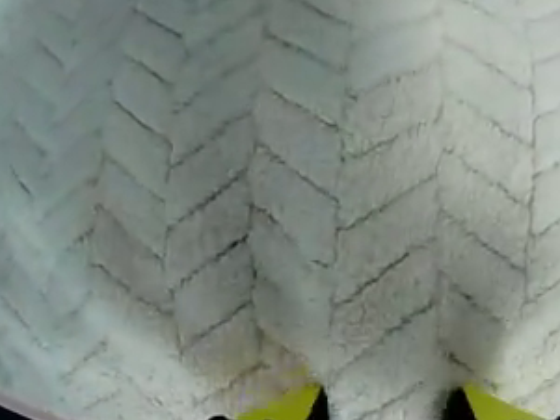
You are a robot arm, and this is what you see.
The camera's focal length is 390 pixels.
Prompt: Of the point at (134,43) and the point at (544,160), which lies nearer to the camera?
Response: the point at (544,160)

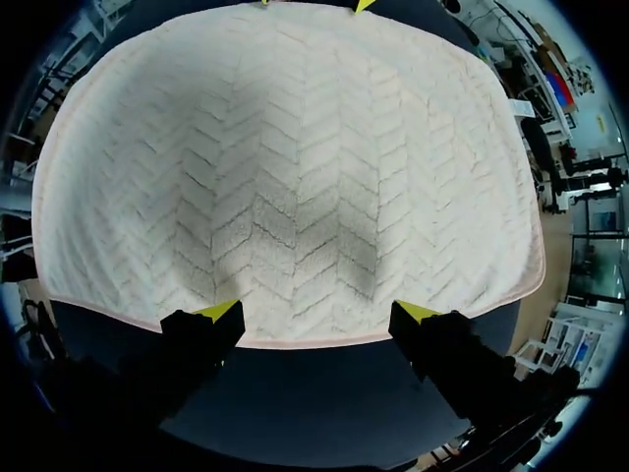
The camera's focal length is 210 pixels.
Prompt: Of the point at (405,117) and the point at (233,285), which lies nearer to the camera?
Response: the point at (233,285)

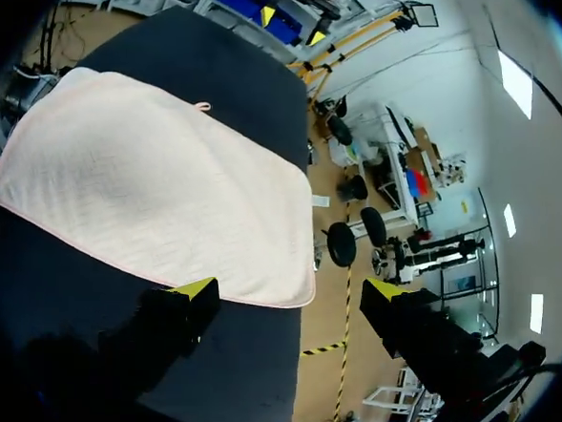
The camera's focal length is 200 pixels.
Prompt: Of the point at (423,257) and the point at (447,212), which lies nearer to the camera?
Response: the point at (423,257)

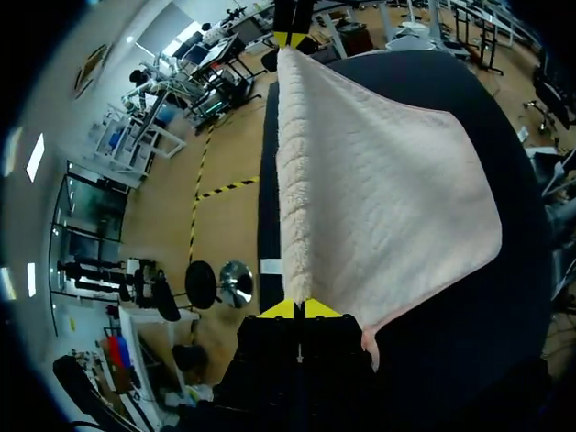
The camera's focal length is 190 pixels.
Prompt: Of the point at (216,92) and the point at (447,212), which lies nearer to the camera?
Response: the point at (447,212)

